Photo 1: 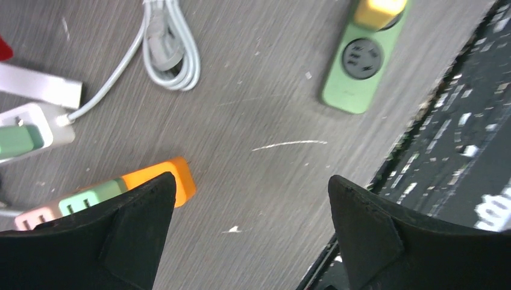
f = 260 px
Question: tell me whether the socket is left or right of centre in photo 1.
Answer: right

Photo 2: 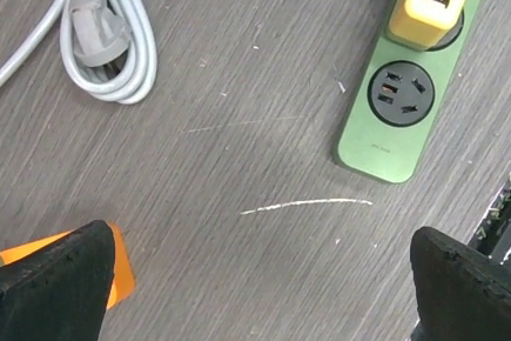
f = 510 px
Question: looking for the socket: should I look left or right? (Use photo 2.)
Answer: right

